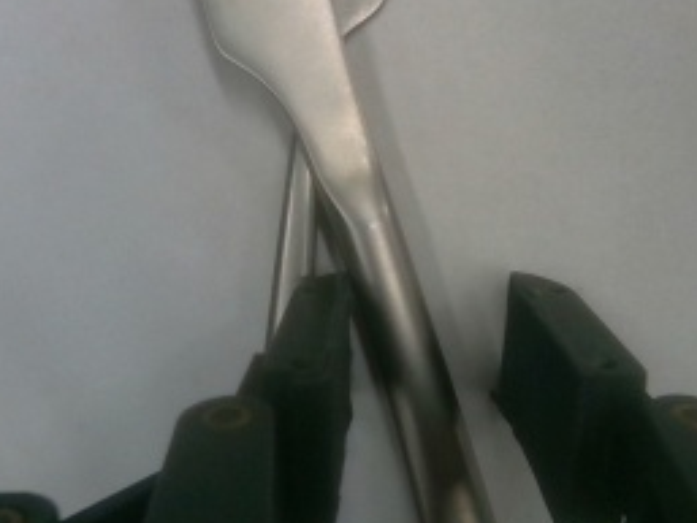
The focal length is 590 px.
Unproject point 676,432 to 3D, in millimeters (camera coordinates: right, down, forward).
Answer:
(34, 18, 59)

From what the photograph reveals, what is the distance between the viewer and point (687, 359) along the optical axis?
107mm

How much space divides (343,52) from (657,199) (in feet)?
0.209

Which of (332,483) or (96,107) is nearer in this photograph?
(332,483)

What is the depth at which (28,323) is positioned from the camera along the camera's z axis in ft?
0.370

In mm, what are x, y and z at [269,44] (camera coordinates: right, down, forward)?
(-14, -38, 106)

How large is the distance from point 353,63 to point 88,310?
6.7 centimetres

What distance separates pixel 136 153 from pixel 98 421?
0.167 ft

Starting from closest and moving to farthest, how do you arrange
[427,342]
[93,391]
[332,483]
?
[332,483]
[427,342]
[93,391]

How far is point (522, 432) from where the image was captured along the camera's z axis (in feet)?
0.272

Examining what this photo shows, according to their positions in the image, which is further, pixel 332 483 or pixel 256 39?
pixel 256 39

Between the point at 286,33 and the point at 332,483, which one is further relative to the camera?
the point at 286,33

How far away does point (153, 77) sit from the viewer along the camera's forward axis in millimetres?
110

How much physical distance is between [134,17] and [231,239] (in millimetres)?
44

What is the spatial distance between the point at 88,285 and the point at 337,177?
0.052 m

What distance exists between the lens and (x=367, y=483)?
111 mm

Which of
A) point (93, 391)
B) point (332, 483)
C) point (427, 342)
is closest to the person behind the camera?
point (332, 483)

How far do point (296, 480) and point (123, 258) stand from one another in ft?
0.208

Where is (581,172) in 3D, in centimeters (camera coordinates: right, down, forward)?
(4.3, -1.7, 10.8)

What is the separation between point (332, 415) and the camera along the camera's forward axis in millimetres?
66

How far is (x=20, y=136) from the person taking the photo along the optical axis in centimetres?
11.2

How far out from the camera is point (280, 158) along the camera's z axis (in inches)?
4.32

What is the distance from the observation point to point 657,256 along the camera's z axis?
0.352ft
